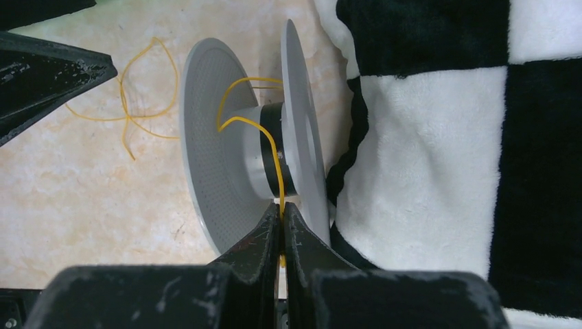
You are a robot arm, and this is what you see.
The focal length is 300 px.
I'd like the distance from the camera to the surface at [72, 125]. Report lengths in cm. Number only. 40
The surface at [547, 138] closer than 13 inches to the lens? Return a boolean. True
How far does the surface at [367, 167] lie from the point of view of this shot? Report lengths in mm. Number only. 240
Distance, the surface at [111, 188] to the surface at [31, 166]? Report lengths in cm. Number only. 13
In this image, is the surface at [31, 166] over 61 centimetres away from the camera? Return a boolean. False
